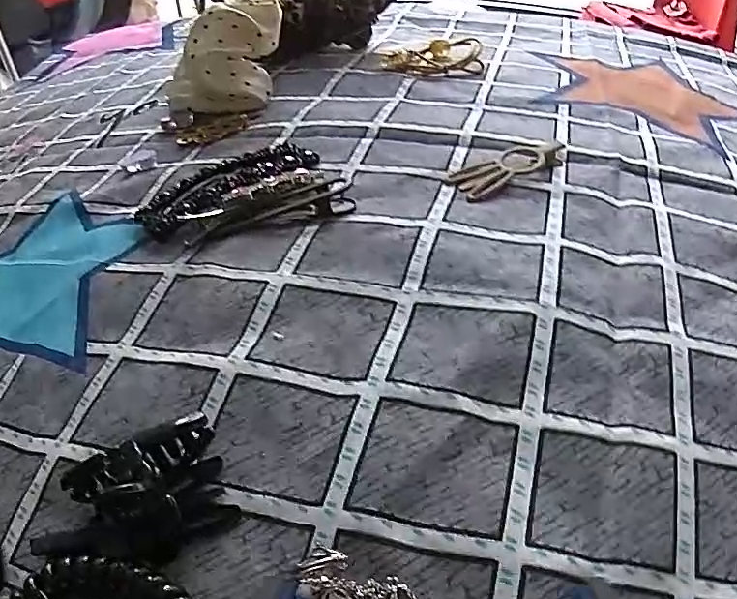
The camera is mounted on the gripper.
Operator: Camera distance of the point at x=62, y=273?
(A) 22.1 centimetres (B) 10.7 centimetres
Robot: (A) 22.1 centimetres
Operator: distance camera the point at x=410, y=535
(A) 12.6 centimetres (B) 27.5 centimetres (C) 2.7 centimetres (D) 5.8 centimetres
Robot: (A) 12.6 centimetres
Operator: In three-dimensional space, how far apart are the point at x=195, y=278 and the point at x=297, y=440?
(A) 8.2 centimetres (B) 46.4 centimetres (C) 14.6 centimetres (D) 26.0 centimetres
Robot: (A) 8.2 centimetres
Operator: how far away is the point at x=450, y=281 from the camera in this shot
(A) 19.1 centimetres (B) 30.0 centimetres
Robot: (A) 19.1 centimetres
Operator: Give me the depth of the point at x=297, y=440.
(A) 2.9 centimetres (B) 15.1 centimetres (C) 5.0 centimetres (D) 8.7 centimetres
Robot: (B) 15.1 centimetres
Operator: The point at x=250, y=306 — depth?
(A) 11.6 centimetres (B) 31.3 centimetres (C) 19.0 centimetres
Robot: (C) 19.0 centimetres
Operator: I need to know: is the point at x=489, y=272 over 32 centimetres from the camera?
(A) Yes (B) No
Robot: (B) No
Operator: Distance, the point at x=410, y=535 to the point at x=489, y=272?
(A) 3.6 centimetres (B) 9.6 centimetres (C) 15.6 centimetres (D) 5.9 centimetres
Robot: (B) 9.6 centimetres
